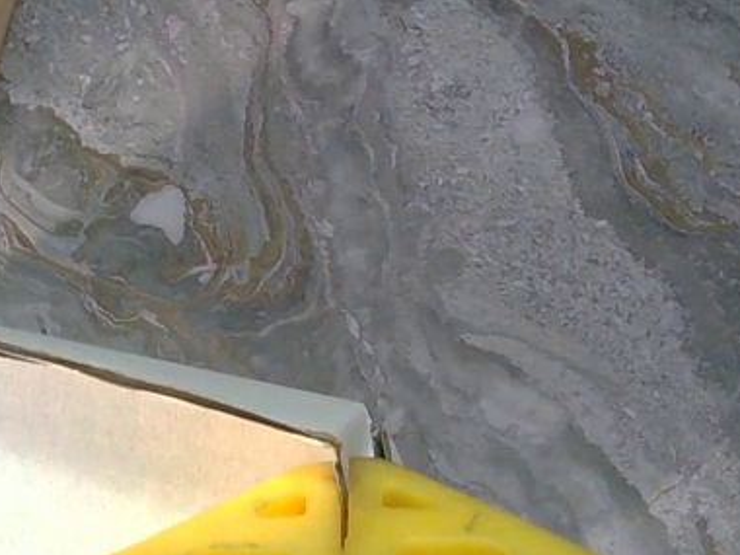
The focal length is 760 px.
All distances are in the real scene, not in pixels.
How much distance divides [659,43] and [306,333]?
0.15 m

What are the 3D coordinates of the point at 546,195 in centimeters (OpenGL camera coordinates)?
(5.7, 2.7, -24.7)

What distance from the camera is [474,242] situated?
24.5cm

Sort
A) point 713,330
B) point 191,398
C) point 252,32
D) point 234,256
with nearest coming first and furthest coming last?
1. point 191,398
2. point 713,330
3. point 234,256
4. point 252,32

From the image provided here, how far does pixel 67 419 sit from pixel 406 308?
0.15 meters

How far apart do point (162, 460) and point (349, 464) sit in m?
0.03

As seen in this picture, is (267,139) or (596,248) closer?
(596,248)

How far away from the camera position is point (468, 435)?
229 mm

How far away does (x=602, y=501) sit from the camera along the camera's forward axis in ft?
0.72

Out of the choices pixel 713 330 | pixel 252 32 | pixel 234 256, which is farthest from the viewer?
pixel 252 32

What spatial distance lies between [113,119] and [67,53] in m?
0.04

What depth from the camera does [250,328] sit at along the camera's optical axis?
24.4cm

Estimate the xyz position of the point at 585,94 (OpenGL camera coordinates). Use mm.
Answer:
(73, 62, -256)

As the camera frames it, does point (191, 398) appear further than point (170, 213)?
No

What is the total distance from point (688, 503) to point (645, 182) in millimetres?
97

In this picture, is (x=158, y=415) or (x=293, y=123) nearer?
(x=158, y=415)

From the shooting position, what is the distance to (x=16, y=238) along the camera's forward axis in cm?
26.0

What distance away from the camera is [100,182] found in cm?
26.4

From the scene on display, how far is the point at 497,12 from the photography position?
0.27 meters

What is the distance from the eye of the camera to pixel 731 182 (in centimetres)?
24.3

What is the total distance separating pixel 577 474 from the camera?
223mm

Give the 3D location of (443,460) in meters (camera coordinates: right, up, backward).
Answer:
(0.021, -0.053, -0.227)

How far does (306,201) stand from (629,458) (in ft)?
0.41
